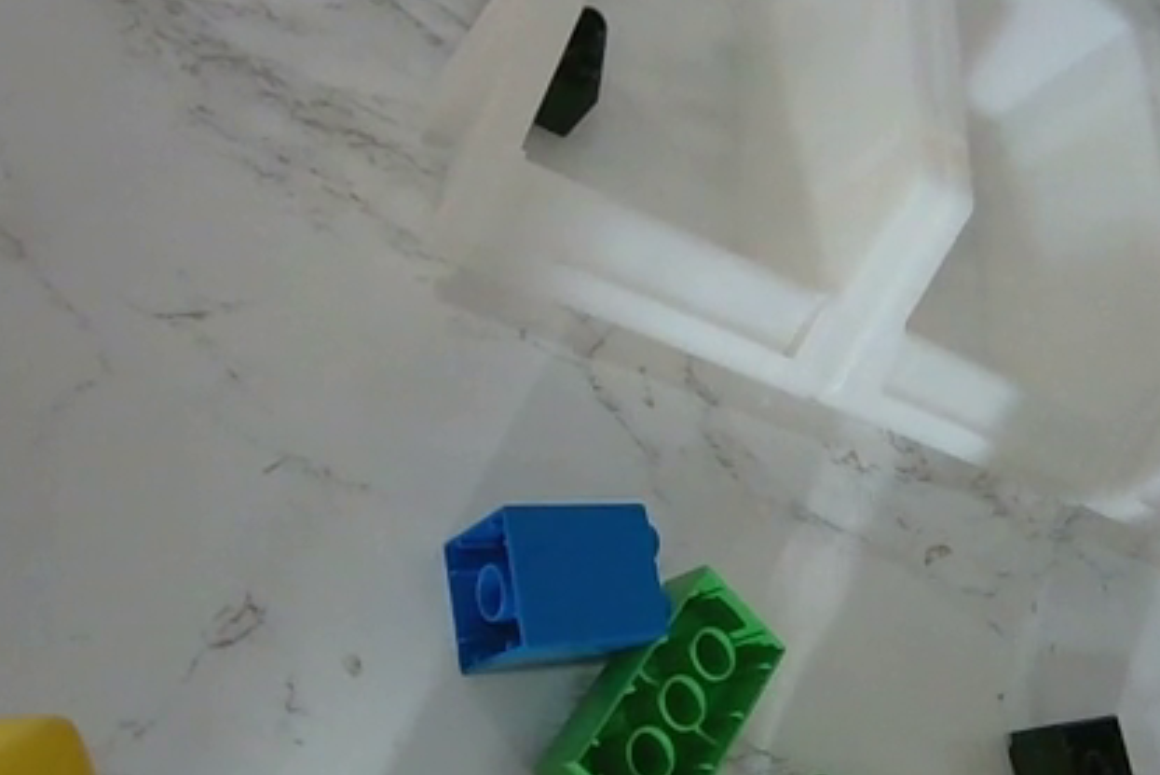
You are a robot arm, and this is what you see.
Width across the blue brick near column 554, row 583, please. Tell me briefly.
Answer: I'd say 34mm.
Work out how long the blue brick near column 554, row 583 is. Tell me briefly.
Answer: It comes to about 49mm.
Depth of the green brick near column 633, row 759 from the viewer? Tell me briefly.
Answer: I'd say 258mm.
